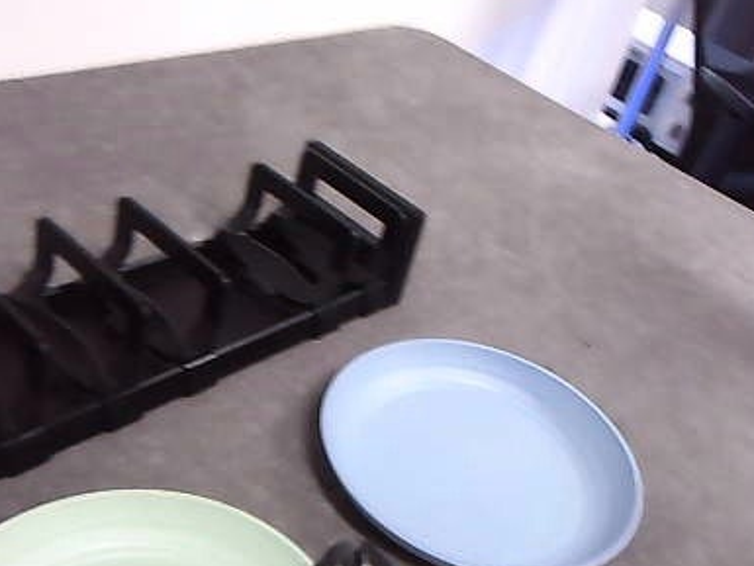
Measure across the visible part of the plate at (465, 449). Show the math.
Physical span ≈ 20.0 cm
Edges: (330, 386), (631, 536)
Span in pixels = √((631 − 330)² + (536 − 386)²) = 336 px
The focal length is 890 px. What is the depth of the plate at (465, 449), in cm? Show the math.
Distance from the camera = focal length × physical span ÷ span in pixels = 890 × 20.0 ÷ 336 = 53.0 cm
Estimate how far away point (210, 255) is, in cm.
64.5
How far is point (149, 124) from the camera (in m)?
0.796
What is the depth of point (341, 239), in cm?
60.1
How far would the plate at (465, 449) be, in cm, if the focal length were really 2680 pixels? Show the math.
Distance from the camera = focal length × physical span ÷ span in pixels = 2680 × 20.0 ÷ 336 = 159.5 cm
